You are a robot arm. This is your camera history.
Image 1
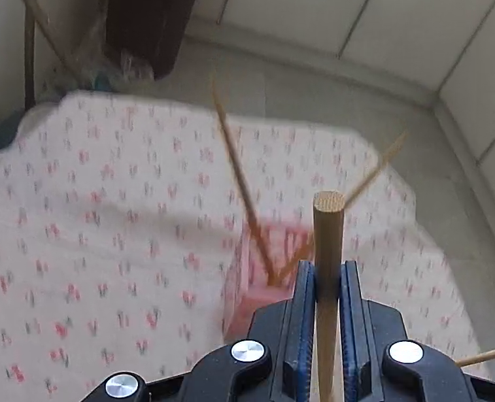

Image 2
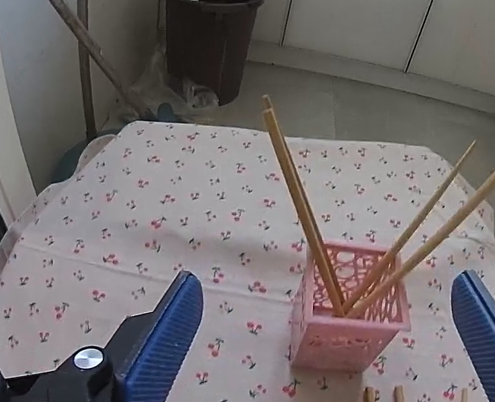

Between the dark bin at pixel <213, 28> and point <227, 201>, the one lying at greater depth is the dark bin at pixel <213, 28>.
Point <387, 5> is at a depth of 101.0 centimetres.
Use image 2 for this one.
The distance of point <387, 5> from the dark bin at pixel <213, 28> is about 52.4 centimetres.
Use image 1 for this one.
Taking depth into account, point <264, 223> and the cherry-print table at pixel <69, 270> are 19.9 centimetres apart.
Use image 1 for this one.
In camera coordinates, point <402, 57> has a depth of 120.9 centimetres.
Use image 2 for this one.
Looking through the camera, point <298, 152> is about 52.8 centimetres away.
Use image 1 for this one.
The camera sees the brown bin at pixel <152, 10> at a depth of 84.7 centimetres.
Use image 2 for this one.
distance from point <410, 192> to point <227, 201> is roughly 23.8 centimetres
